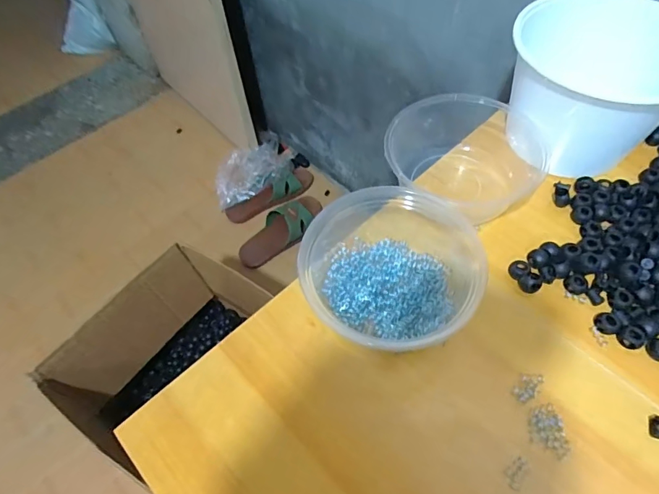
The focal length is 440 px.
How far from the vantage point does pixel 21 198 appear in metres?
1.009

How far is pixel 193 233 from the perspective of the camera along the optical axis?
101.4cm

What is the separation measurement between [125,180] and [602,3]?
1045mm

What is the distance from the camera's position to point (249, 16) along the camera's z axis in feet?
3.059

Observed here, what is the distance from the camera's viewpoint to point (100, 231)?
101.8cm

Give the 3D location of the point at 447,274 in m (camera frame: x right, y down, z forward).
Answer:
(0.096, 0.023, 0.361)

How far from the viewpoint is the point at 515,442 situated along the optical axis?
31.2 cm

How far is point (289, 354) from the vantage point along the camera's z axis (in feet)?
1.162

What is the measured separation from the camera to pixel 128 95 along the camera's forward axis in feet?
4.278

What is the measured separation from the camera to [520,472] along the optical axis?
30.0 centimetres

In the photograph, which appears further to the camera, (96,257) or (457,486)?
(96,257)

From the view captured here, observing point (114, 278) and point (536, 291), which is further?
point (114, 278)

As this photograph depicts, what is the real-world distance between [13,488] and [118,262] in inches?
18.22

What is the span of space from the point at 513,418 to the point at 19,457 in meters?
0.831

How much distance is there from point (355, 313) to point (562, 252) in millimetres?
193

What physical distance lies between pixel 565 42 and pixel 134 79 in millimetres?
1283

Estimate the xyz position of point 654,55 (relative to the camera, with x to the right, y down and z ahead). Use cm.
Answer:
(27.9, -16.5, 37.8)

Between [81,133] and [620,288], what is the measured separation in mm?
1272

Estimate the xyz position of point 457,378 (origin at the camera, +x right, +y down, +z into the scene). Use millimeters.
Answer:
(99, 102, 340)

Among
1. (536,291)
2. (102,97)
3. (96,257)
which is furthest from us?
(102,97)

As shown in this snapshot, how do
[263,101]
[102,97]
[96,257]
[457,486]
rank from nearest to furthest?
[457,486], [96,257], [263,101], [102,97]

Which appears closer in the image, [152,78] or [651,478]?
[651,478]

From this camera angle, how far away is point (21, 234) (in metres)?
0.952
